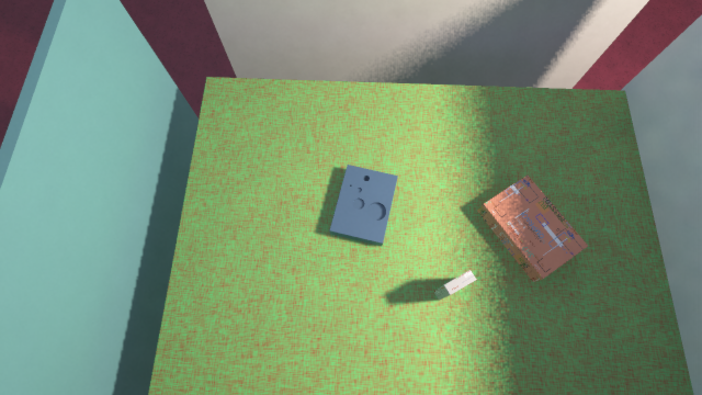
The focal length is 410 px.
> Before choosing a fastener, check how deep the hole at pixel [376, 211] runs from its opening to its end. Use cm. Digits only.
0.8
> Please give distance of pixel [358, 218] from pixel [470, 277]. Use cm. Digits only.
25.8
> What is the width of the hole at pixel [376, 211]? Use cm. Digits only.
4.2
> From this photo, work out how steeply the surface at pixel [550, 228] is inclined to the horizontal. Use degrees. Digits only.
0
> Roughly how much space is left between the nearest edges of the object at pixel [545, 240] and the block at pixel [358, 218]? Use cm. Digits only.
19.0
